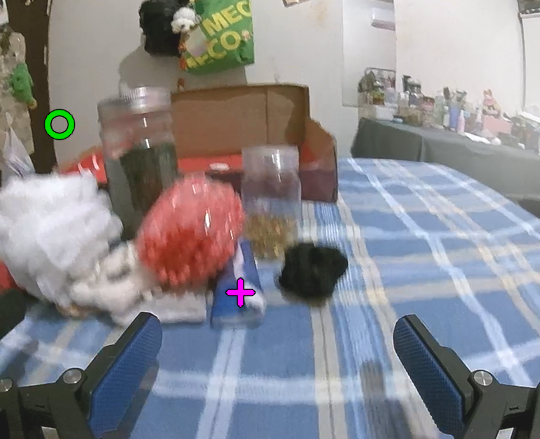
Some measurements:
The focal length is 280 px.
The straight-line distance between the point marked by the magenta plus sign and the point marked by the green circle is 190.3 centimetres.
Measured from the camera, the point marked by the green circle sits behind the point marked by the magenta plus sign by 120.2 centimetres.
